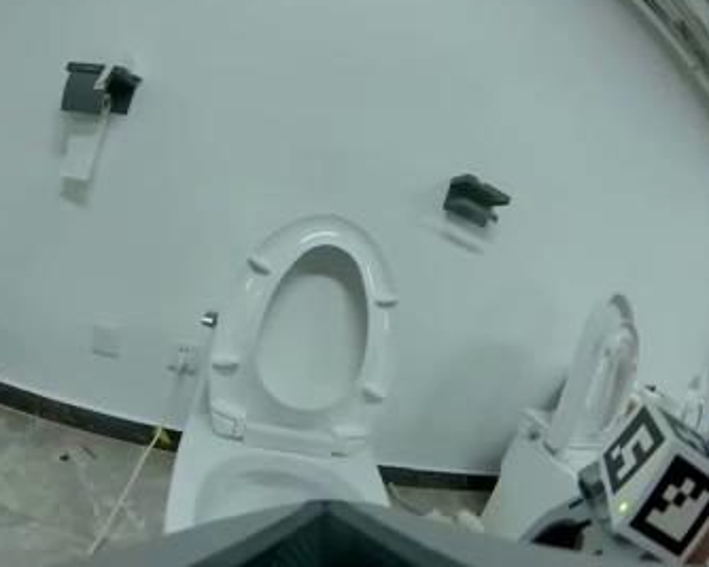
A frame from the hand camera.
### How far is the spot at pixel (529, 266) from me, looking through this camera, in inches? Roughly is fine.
45

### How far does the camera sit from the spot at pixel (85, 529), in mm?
476

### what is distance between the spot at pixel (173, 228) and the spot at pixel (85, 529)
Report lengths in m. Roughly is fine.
0.83

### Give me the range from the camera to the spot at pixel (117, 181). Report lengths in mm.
770

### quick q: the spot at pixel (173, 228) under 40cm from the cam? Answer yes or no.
no

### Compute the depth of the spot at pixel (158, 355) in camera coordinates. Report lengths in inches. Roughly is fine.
33

